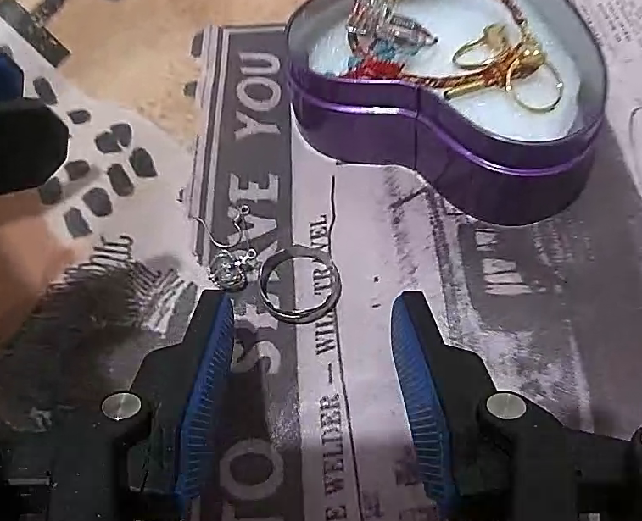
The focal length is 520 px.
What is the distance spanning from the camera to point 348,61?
155 mm

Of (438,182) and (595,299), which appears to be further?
(438,182)

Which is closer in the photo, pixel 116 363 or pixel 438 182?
pixel 116 363

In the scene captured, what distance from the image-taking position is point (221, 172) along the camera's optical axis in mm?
164

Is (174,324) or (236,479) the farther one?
(174,324)

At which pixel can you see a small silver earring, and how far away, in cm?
(232, 262), 14.9 cm

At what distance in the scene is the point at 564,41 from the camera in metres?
0.143

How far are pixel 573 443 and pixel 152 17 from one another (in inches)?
7.66

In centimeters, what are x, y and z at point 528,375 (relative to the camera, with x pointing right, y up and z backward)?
(5.2, -3.1, -12.4)

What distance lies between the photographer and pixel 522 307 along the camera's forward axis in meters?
0.133

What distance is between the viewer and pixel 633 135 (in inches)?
6.13

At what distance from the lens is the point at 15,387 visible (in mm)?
112

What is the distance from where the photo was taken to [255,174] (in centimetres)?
16.4

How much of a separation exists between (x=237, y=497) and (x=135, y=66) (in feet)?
0.491

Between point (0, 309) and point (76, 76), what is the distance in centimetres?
9.5

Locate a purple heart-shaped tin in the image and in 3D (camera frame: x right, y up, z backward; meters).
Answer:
(457, 161), at (0.037, 0.026, -0.138)

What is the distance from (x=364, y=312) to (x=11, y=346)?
3.62 inches

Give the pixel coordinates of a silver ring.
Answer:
[298, 287]

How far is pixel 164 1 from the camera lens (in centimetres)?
18.2

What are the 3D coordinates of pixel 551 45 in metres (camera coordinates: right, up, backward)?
(0.075, 0.066, -0.145)
